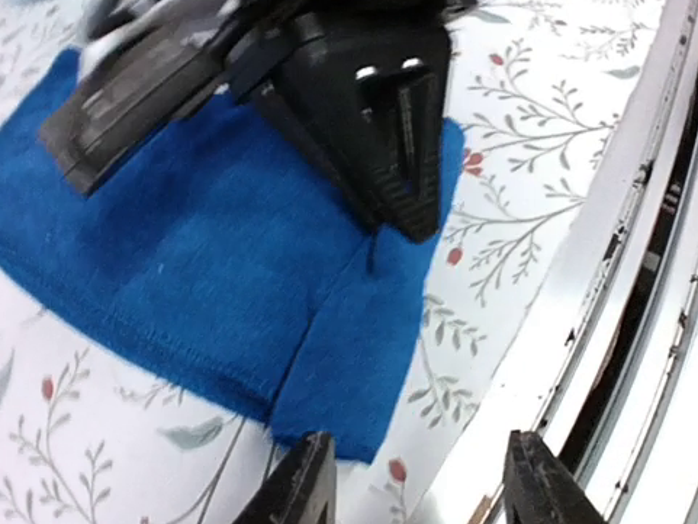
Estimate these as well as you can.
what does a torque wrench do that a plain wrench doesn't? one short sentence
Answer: It lets you tighten a fastener to a set torque.
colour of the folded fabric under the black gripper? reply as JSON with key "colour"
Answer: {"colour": "blue"}
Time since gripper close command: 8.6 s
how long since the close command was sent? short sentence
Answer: It has been 8.6 s since the gripper close command.
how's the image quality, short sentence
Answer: The image is bright but soft, with some blur on the black parts near the top.
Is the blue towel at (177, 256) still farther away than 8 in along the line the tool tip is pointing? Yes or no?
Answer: no
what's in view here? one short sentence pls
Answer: A folded cloth, a black robot gripper or arm part over it, a surface with a leaf and berry print, and two dark gripper tips at the bottom edge.
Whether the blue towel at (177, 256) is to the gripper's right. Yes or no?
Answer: no
